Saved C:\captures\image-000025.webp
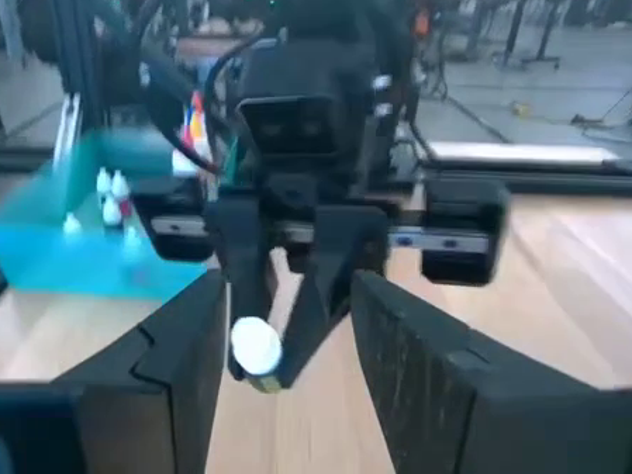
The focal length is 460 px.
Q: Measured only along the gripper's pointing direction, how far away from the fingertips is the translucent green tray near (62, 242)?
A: Around 23.1 centimeters.
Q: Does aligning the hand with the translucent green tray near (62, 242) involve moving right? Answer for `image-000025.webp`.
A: No.
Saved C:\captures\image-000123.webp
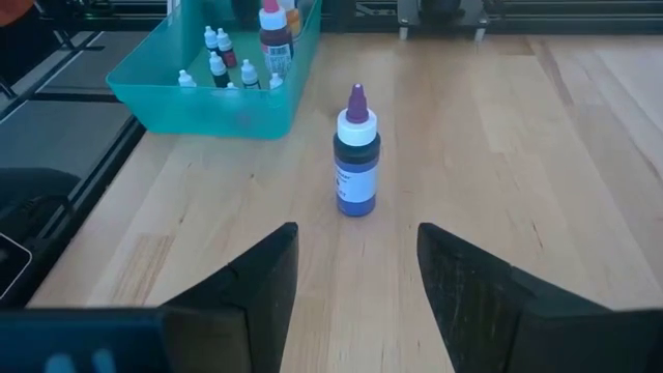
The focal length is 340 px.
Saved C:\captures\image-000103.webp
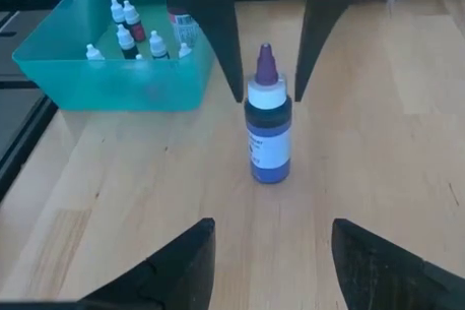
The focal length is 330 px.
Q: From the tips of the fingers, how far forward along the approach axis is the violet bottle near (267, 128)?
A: Around 14.2 centimeters.
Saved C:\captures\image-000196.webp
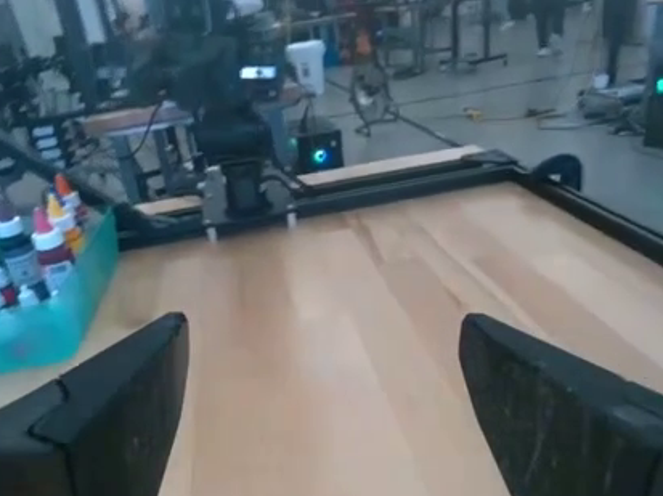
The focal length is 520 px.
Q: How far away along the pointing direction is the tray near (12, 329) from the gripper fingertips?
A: Around 30.6 centimeters.
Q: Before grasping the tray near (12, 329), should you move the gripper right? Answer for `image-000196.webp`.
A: No.
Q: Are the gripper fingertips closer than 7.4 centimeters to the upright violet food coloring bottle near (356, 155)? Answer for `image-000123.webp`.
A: No.
